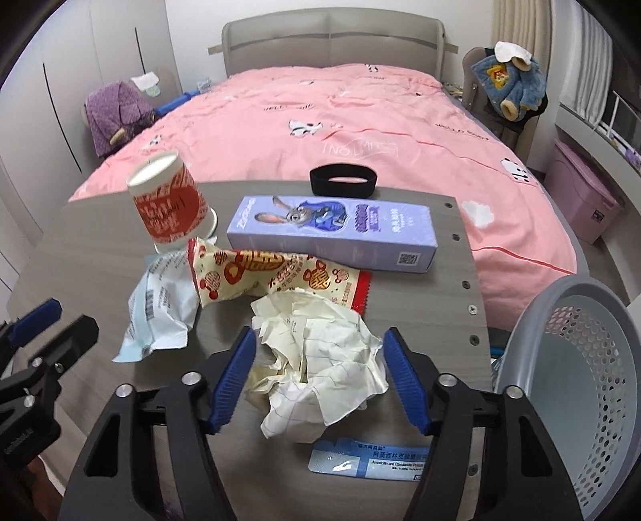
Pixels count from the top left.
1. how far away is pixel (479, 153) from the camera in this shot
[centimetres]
47.4 cm
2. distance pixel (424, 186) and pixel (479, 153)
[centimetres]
30.9 cm
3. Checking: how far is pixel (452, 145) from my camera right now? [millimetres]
460 mm
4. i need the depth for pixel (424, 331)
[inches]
5.9 in
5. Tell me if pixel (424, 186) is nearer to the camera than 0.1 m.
Nope
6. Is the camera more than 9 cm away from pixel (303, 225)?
Yep
